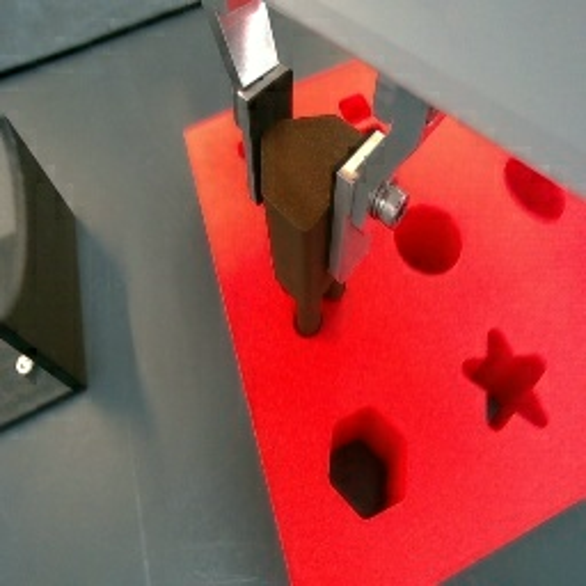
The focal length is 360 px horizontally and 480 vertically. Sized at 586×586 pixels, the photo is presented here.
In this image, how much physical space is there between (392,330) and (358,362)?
0.021m

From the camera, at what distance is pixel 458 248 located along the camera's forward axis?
189 millimetres

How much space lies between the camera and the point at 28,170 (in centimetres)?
22.5

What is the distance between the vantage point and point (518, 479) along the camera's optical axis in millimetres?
144

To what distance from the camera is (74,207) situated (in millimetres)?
284

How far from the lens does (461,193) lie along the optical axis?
7.87 inches

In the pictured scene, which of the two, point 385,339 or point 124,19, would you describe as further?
point 124,19

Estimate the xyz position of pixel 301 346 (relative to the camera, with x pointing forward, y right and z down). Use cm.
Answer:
(17.5, 0.7, 2.0)

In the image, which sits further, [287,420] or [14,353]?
[14,353]

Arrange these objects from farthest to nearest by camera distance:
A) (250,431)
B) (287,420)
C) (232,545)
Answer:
1. (250,431)
2. (232,545)
3. (287,420)

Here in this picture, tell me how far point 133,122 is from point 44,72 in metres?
0.124

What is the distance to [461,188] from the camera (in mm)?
201

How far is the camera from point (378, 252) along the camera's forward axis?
0.620 ft

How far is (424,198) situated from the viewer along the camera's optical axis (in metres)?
0.201

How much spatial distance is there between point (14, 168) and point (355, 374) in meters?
0.222

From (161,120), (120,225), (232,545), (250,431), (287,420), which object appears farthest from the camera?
(161,120)

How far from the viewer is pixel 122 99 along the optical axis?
1.080 ft

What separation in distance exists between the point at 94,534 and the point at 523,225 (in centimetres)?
26.3

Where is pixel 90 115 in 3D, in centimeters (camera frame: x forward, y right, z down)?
(32.4, -18.0, -12.2)

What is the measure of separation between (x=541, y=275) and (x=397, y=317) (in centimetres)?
7.5

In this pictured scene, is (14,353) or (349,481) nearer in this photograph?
(349,481)

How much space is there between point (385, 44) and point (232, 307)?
12.9cm

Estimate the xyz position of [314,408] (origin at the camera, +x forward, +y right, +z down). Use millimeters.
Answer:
(162, 13, 40)
